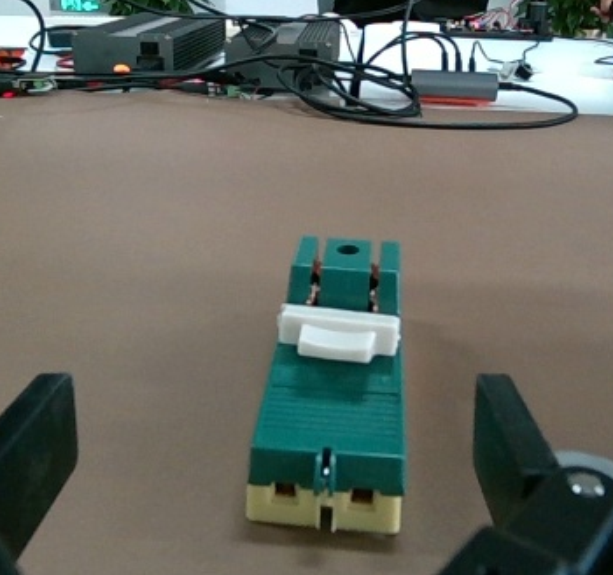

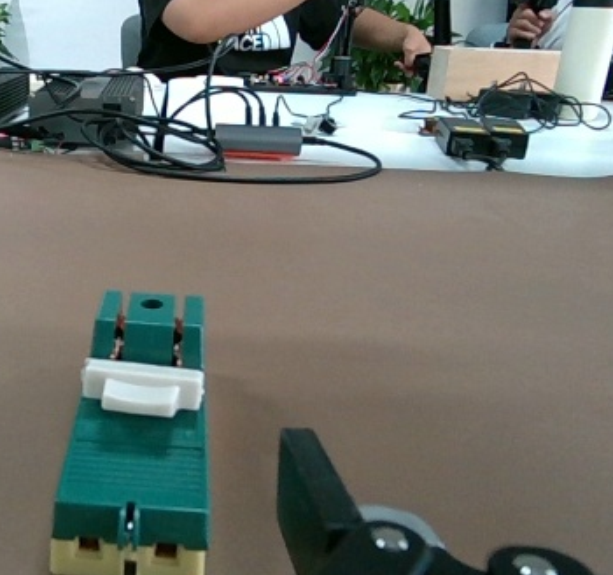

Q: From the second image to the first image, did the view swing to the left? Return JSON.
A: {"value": "yes"}
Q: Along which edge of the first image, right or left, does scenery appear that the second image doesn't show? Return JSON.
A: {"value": "left"}
